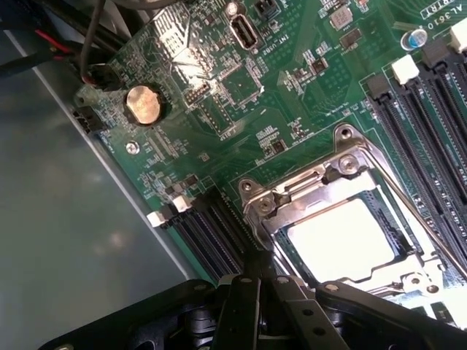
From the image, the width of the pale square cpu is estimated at 4.2 centimeters.
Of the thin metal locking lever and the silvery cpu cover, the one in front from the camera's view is the thin metal locking lever.
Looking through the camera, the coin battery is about 14.9 centimeters away.
